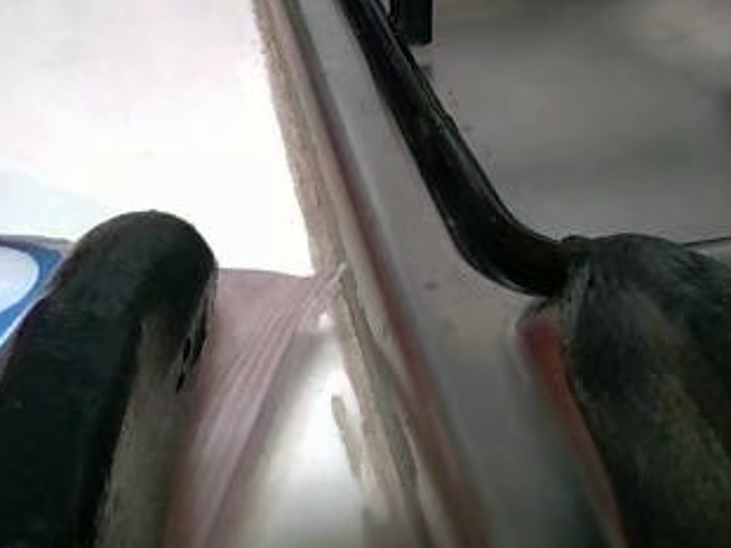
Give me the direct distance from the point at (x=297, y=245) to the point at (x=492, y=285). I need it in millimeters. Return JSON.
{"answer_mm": 46}

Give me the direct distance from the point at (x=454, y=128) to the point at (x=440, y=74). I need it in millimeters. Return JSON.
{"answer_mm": 37}

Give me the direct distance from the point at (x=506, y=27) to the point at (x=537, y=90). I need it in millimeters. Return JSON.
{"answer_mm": 31}

